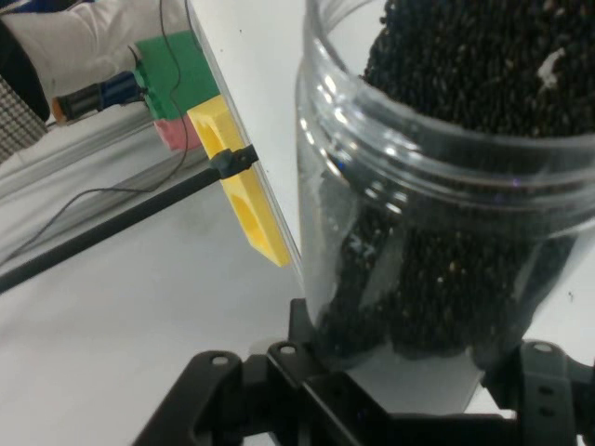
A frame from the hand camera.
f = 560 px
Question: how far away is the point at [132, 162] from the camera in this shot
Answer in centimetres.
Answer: 254.6

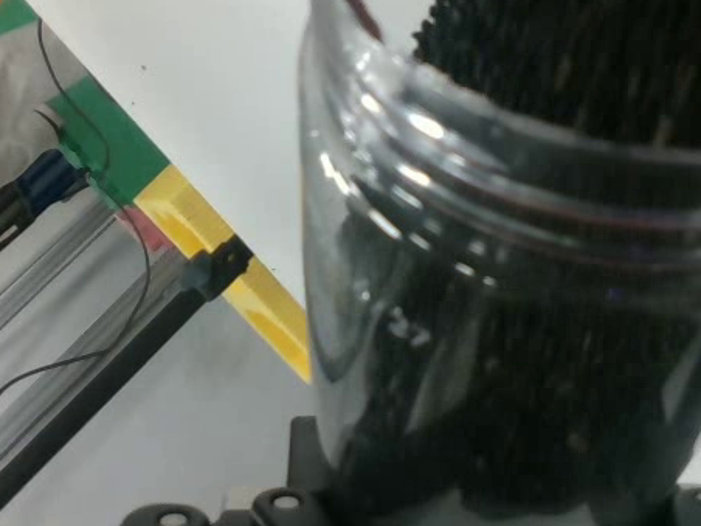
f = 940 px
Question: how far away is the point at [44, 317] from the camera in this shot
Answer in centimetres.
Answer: 269.7

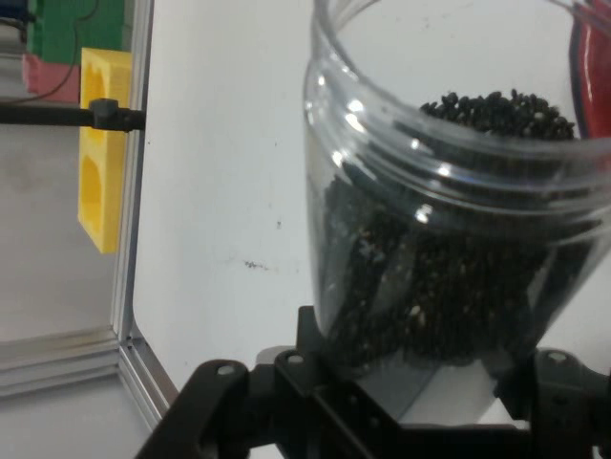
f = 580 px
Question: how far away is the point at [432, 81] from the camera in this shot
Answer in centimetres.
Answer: 31.6

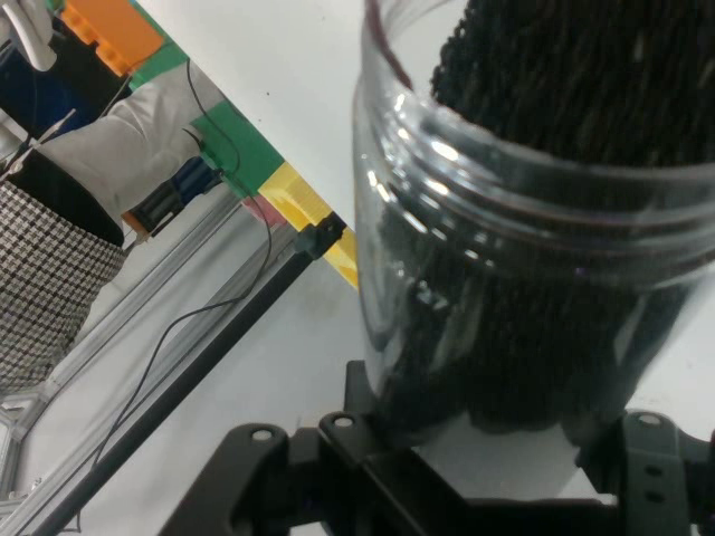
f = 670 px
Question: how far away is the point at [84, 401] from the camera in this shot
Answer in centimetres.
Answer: 261.6

